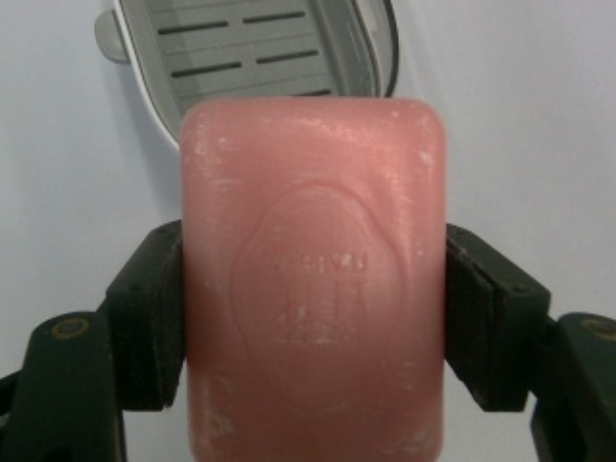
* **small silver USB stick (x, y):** No small silver USB stick visible
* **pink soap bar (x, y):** (x=314, y=280)
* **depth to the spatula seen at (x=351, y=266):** Not visible
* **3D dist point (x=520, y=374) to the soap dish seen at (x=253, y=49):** 164 millimeters
